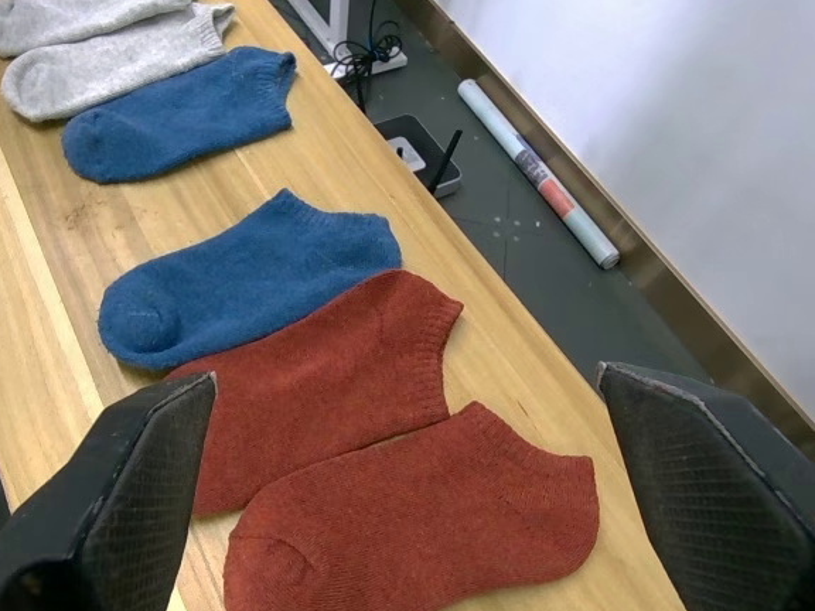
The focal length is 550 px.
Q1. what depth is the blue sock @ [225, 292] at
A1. Its depth is about 12.9 inches.

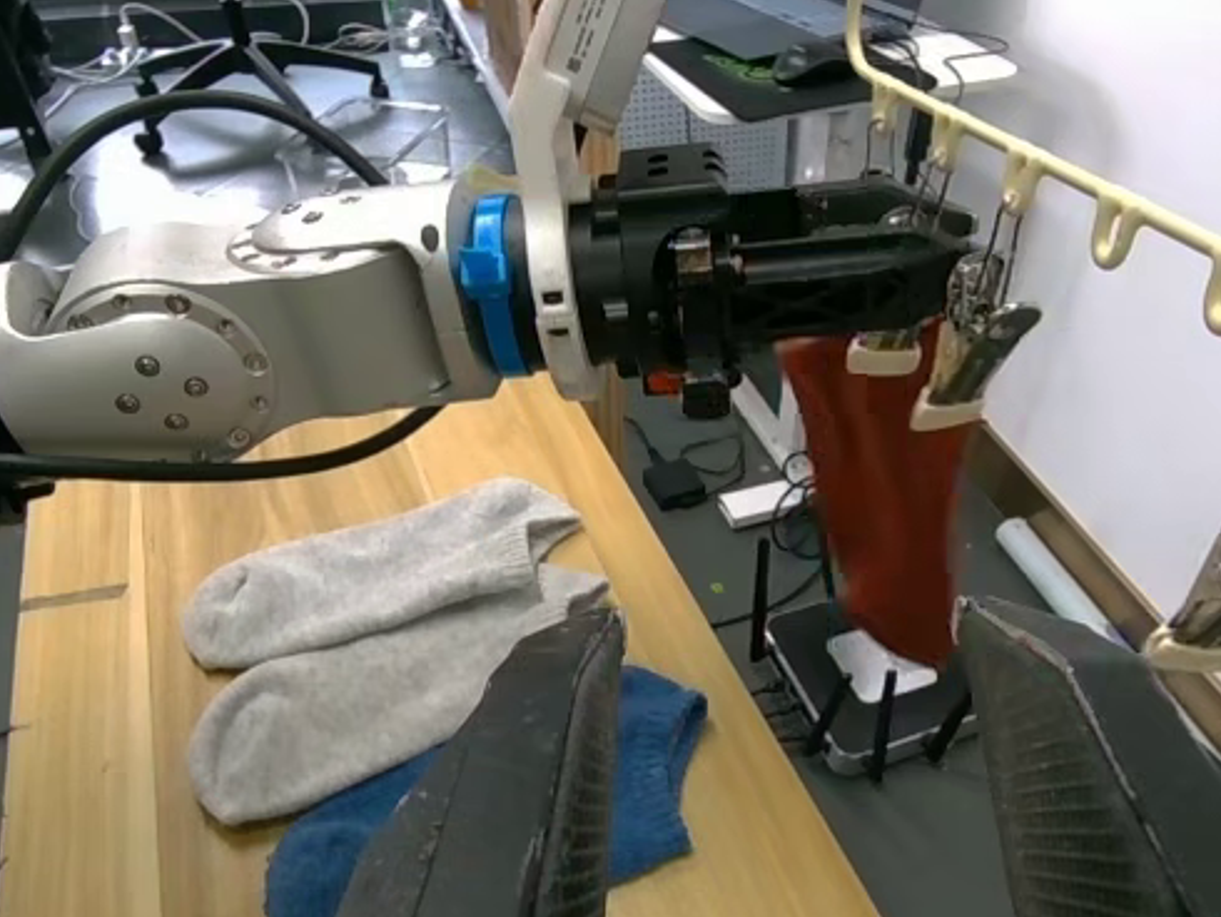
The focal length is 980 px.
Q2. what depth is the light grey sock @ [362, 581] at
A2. Its depth is about 18.6 inches.

